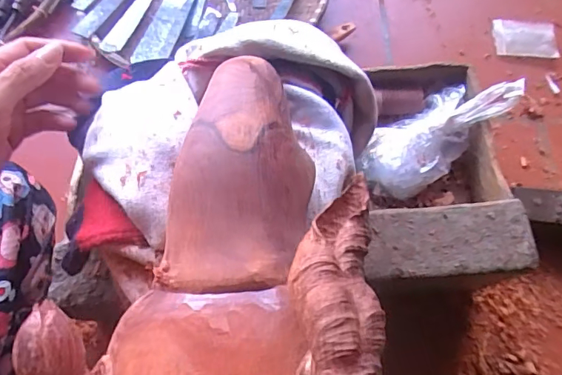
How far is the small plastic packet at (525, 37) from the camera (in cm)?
63.5
